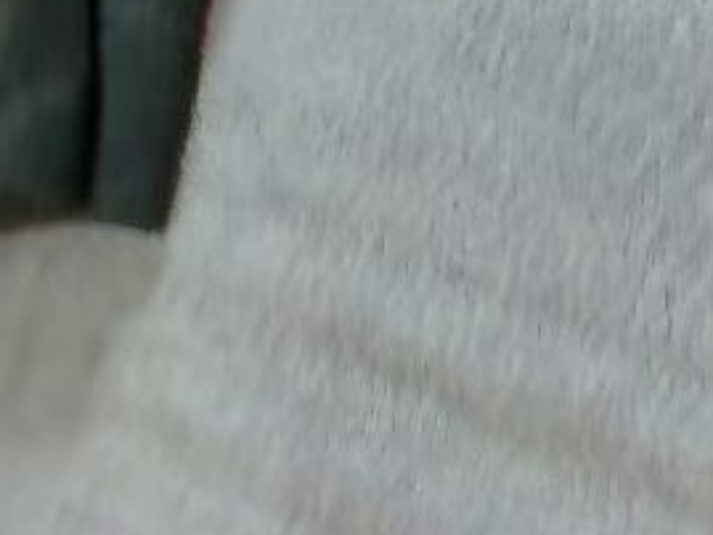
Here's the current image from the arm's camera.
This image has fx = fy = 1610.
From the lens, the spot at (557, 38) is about 46.4 cm away.
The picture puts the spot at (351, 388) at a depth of 48.4 cm.
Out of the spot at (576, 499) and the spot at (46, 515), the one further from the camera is the spot at (46, 515).
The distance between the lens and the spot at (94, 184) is 53.3 cm.
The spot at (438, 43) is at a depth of 49.3 cm.
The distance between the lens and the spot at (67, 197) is 53.4 cm.
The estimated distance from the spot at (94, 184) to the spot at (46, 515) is 11.6 cm.
